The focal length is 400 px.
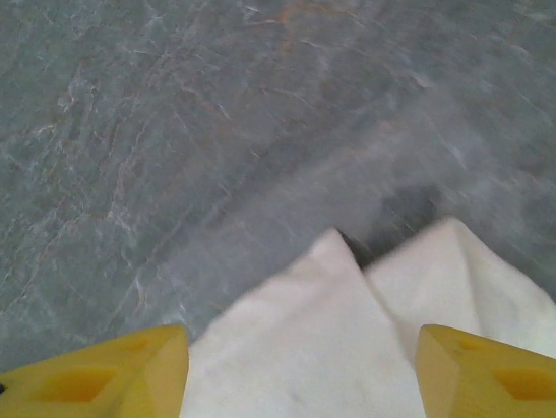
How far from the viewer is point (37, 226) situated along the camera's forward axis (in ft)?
0.862

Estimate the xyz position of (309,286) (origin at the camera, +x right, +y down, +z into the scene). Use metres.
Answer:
(0.016, 0.038, 0.196)

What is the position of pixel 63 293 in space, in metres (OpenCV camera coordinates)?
(-0.133, 0.052, 0.256)

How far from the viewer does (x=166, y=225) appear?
0.763 ft

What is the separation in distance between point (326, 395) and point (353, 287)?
49mm

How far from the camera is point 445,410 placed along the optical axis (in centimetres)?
7.6

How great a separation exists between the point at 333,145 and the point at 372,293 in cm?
7.5

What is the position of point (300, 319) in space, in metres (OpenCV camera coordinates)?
(0.011, 0.052, 0.189)

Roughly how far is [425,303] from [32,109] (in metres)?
0.265

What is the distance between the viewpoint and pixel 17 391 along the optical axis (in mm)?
67

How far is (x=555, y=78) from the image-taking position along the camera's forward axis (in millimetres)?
169

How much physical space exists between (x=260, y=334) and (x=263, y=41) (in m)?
0.153

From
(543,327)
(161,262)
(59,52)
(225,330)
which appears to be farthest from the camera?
(59,52)

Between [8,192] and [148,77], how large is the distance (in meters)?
0.126

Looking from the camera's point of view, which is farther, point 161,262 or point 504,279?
point 161,262

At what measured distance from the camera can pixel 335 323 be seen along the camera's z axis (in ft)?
0.597

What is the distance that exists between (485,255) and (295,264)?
0.091 meters

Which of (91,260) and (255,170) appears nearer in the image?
(255,170)

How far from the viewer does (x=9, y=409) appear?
63mm

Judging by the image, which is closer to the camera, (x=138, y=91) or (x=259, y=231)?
(x=259, y=231)

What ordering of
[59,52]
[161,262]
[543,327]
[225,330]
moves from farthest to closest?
[59,52] → [161,262] → [225,330] → [543,327]

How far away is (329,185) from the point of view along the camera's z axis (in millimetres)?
202

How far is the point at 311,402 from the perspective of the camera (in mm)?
182
